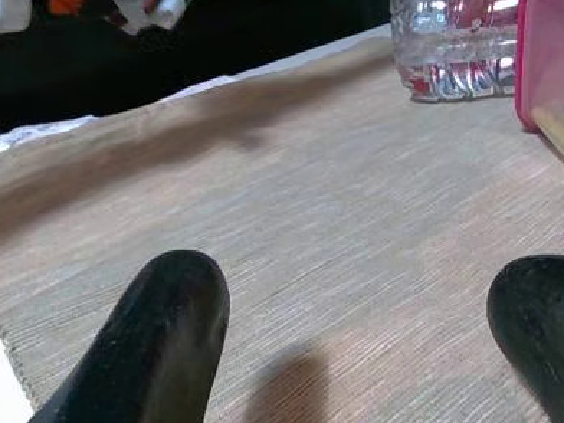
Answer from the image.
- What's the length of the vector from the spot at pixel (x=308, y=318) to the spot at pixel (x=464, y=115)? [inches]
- 5.9 in
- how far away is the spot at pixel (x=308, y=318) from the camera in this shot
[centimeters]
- 14.0 cm
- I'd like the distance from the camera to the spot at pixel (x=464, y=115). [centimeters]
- 25.2 cm
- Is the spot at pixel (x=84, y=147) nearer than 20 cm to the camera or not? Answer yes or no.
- No
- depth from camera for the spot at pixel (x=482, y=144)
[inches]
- 8.7 in
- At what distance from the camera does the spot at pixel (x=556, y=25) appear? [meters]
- 0.189 m
